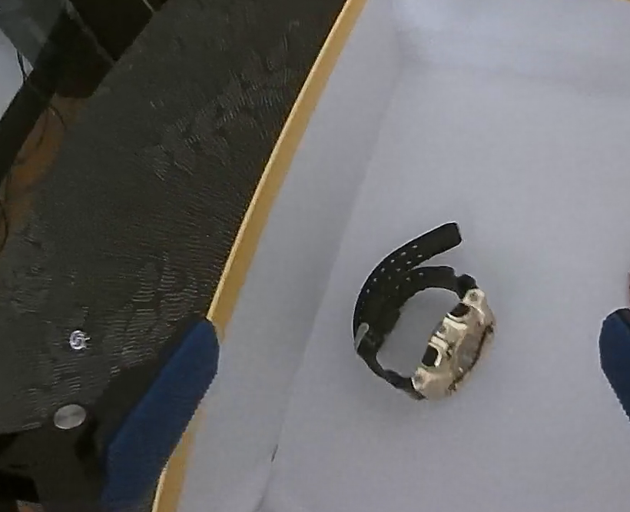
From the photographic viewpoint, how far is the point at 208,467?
176mm

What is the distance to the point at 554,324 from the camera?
22.5cm

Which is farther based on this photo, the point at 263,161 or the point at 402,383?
the point at 263,161

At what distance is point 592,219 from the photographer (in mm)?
235

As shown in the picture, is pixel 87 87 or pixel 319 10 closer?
pixel 319 10

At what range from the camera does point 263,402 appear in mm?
217

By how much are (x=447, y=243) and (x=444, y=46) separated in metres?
0.130

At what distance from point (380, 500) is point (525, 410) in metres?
0.088

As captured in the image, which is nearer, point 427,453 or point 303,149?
point 303,149

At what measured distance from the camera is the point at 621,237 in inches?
8.90

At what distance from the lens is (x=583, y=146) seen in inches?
9.80

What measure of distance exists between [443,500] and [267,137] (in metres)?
0.252

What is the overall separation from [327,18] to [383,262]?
0.225 meters

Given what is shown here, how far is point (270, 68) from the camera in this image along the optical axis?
0.343 m

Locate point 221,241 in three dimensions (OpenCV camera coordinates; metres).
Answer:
(-0.060, -0.008, 0.300)

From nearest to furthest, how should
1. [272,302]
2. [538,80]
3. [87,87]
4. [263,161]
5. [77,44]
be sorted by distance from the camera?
[272,302] → [538,80] → [263,161] → [77,44] → [87,87]

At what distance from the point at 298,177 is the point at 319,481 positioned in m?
0.156

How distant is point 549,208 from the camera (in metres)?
0.244

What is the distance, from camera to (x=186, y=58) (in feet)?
1.227

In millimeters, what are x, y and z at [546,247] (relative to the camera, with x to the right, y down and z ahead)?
(127, -2, 238)

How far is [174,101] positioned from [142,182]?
0.074 metres

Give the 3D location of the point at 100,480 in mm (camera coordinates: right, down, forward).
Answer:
(-37, 38, 66)

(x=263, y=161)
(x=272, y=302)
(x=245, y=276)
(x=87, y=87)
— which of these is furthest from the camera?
(x=87, y=87)
